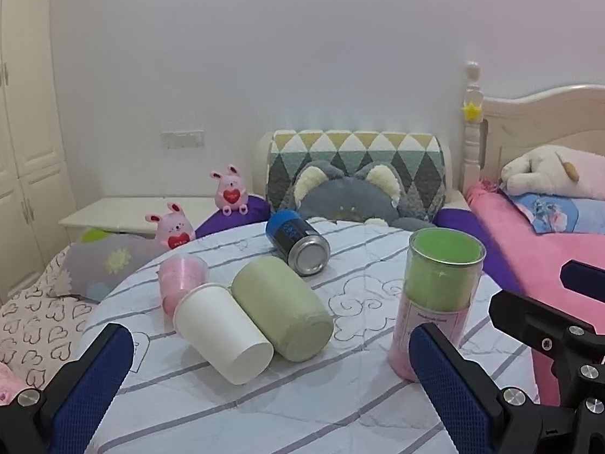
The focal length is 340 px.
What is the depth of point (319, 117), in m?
1.299
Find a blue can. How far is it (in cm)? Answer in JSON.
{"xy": [292, 235], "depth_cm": 46.5}
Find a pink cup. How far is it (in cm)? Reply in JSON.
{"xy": [184, 272], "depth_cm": 39.1}
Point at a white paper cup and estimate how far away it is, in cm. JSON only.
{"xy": [211, 321], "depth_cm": 29.8}
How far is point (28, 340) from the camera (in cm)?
92.4
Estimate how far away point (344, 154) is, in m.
1.173
